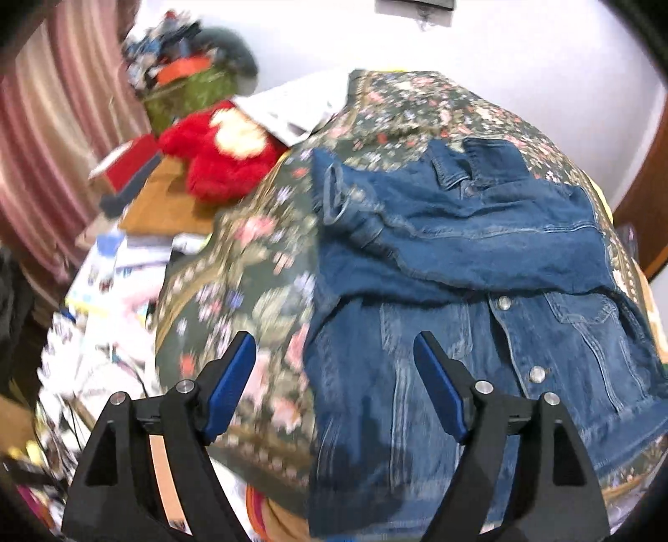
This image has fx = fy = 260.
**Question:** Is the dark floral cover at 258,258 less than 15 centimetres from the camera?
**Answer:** no

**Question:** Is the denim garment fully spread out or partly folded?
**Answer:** It lies mostly flat, with its sleeves folded across the upper part.

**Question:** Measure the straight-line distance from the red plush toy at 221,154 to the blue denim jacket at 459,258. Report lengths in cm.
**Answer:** 41.3 centimetres

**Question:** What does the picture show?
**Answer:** A robot's two-jawed gripper with blue pads is over a denim jacket lying on a floral-covered surface in a cluttered room.

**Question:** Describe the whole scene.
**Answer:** A blue denim jacket lies on a dark green floral cover, with black gripper fingers with blue pads in the foreground. To the left are a fluffy red item, a white cloth and a clutter of papers, boxes and cables. Striped curtains hang at the left, and a pale wall is behind.

